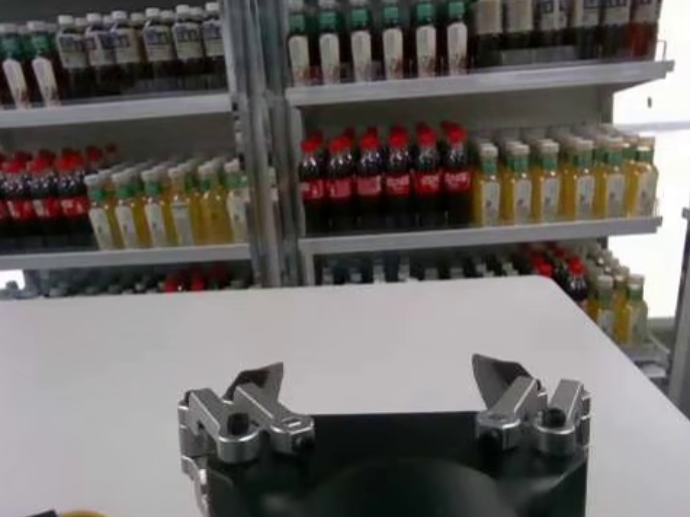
> What depth does the camera see the point at x=664, y=208 at in cm?
148 centimetres
> How far apart are the point at x=664, y=208 and the point at x=160, y=247 in real space, point to point in cm?
151 centimetres
> camera to the point at x=253, y=177 distance pls
Report lengths in cm.
108 centimetres
